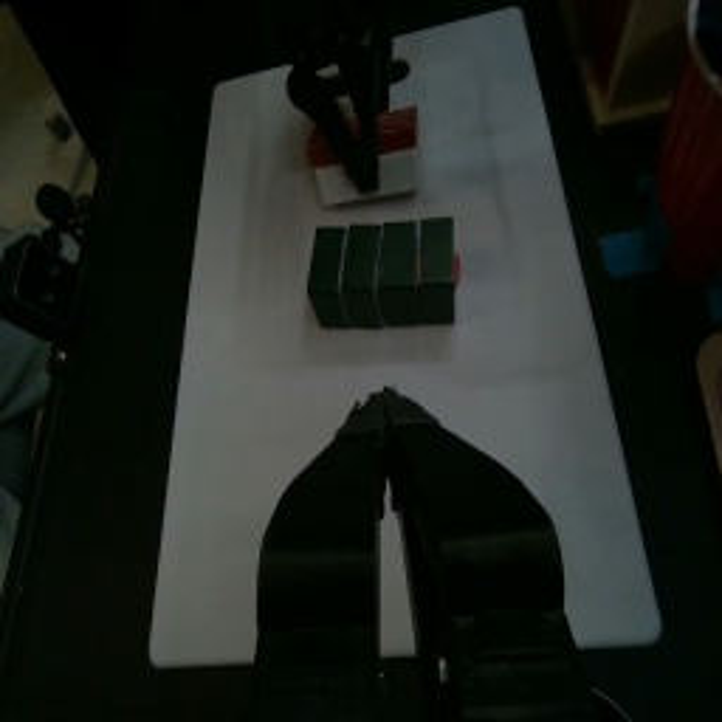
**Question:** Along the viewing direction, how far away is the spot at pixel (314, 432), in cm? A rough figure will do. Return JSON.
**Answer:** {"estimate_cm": 28}

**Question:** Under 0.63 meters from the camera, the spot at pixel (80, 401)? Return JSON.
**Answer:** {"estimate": true}

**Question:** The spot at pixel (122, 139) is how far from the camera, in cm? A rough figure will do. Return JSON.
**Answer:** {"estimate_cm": 42}

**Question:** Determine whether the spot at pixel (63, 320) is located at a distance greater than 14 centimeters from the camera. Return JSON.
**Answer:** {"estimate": true}

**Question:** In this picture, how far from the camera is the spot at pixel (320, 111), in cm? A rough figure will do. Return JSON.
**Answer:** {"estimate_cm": 29}

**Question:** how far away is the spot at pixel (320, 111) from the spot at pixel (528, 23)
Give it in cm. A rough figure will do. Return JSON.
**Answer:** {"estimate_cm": 20}

